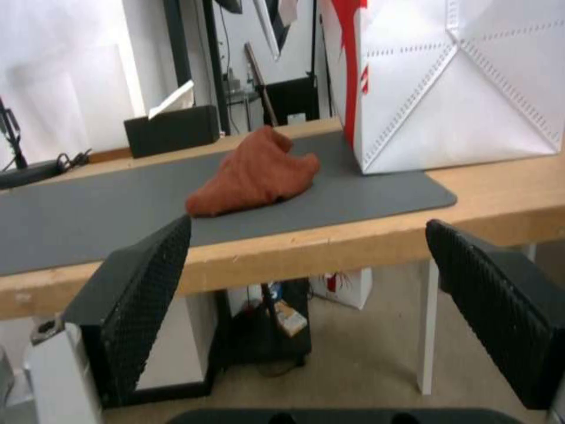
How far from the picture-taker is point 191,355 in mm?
1120

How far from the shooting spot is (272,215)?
0.276m

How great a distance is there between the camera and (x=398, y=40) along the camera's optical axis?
0.890 feet

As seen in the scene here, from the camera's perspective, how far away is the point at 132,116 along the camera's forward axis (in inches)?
32.49

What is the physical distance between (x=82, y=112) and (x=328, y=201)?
878 millimetres

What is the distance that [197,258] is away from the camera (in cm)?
23.4

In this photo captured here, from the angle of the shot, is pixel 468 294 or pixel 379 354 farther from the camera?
pixel 379 354

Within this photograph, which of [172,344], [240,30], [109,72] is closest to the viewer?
[109,72]

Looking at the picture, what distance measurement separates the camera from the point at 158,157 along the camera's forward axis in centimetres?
73.8

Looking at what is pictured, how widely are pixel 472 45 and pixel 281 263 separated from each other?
233 mm

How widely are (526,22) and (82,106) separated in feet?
3.300

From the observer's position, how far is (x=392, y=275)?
1.544m

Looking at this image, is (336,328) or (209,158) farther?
(336,328)

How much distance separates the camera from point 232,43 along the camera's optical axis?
266.1 cm

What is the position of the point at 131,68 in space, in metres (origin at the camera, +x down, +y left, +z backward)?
(-0.307, 0.418, -0.792)

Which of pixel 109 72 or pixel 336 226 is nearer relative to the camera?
pixel 336 226

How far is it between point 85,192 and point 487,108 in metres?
0.594

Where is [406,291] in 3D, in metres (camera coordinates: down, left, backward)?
(0.283, -0.620, -1.434)

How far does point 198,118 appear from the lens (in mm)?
760

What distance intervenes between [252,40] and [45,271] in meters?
2.729

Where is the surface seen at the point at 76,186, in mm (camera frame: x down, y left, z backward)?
(-43, 404, -561)

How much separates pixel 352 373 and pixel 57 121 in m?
1.195

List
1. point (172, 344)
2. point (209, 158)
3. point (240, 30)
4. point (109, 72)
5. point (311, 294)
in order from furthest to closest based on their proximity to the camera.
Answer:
1. point (240, 30)
2. point (311, 294)
3. point (172, 344)
4. point (109, 72)
5. point (209, 158)
